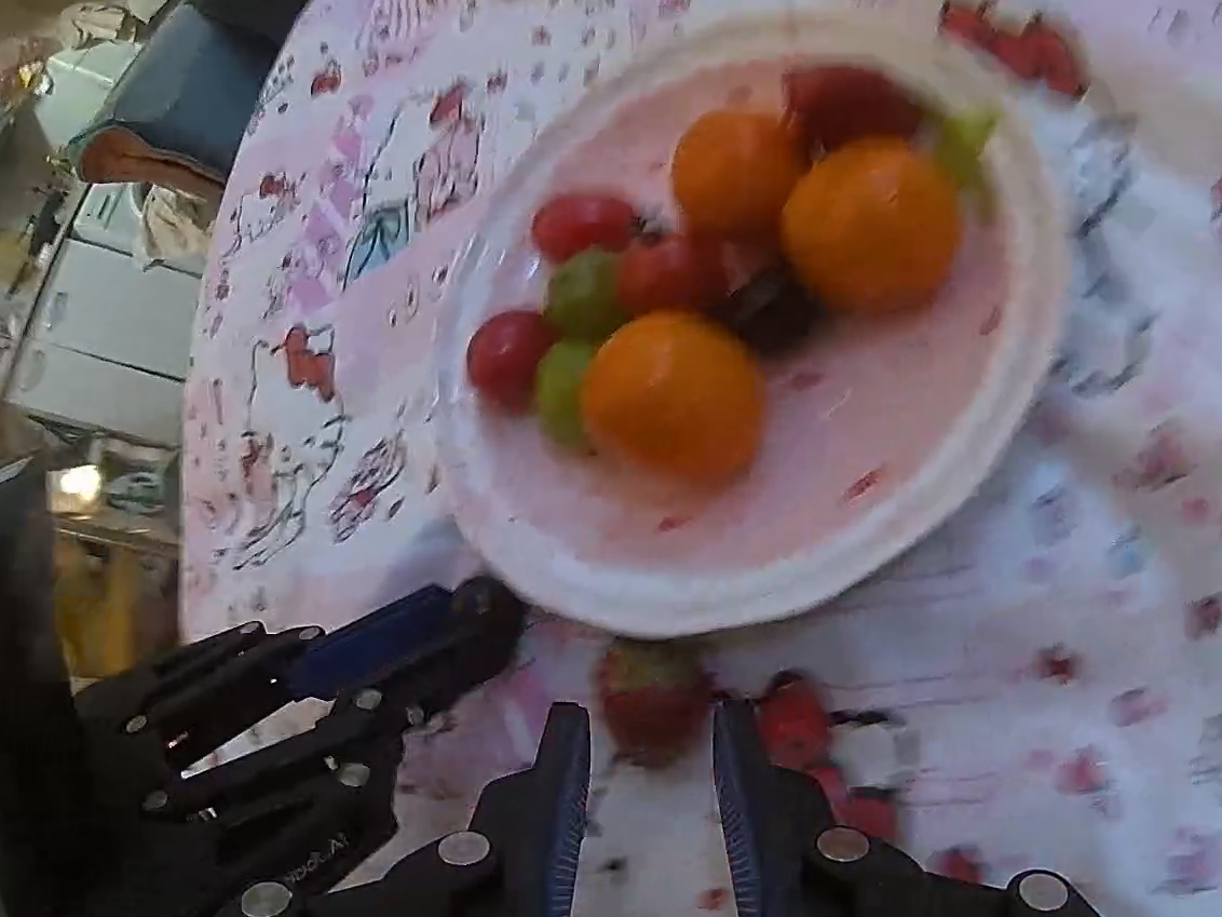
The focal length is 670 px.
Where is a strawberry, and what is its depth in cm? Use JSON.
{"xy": [652, 690], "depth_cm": 15.9}
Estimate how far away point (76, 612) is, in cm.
133.2
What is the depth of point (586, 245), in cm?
19.5
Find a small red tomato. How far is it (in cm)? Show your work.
Pixel: (502, 359)
Edges: (488, 399), (527, 310)
Size in pixels = √((527 - 488)² + (399 - 310)²) = 97 px
Real size ≈ 3.0 cm
Distance = focal length × real size / size in pixels = 670 × 3.0 / 97 = 20.7 cm
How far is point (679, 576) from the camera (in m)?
0.16
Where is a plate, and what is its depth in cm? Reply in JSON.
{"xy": [892, 417], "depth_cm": 14.7}
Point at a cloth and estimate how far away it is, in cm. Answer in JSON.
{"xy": [1216, 661], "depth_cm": 9.2}
